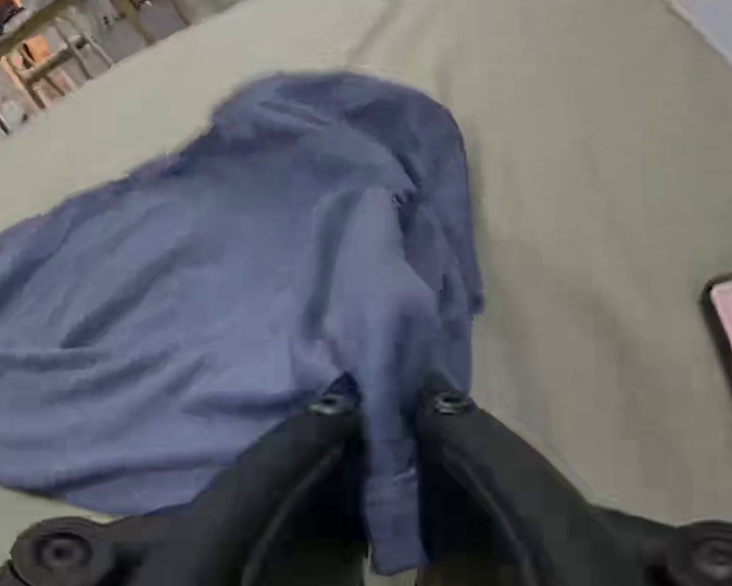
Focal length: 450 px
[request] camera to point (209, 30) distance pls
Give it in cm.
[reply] 76.2 cm
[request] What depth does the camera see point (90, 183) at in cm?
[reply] 49.7 cm
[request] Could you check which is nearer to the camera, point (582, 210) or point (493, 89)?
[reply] Point (582, 210)
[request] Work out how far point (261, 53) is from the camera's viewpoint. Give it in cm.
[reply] 54.2 cm
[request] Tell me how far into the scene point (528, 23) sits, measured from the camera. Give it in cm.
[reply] 35.3 cm
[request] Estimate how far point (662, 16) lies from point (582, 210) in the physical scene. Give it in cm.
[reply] 25.5 cm
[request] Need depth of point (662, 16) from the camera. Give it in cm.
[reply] 28.8 cm
